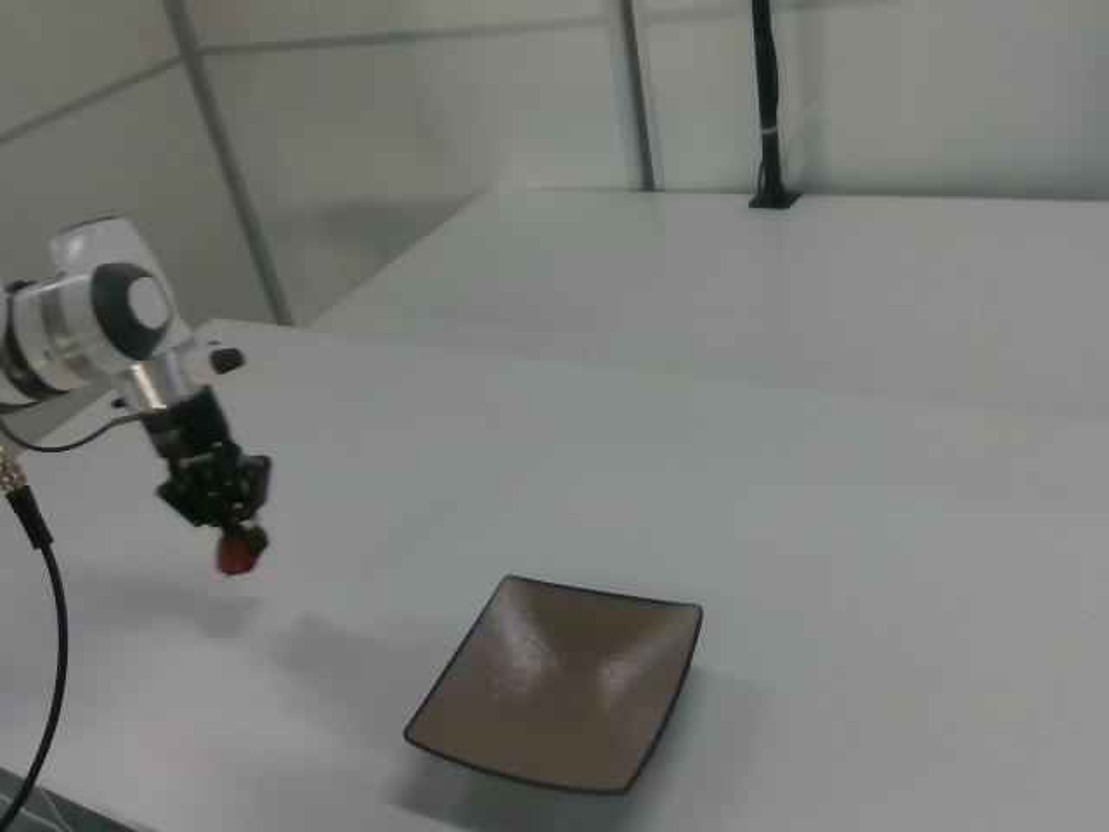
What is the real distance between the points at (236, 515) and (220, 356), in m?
0.167
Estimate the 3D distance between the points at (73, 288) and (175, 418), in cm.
17.3
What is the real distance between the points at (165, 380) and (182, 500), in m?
0.151
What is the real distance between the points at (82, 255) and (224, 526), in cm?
31.2
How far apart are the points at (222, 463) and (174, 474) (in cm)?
6.2
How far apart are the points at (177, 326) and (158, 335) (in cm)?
7.3
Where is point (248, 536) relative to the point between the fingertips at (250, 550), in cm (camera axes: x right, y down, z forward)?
0.3, -1.7, -1.8
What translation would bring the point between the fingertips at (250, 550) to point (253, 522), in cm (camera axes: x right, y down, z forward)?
0.8, -3.1, -1.4
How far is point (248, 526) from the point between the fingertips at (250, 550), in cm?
3.6
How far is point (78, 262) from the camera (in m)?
0.930
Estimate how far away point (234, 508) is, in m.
1.078
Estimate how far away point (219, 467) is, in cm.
106.1
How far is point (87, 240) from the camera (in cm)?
95.5
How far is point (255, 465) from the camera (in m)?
1.051
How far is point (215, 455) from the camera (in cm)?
105.6
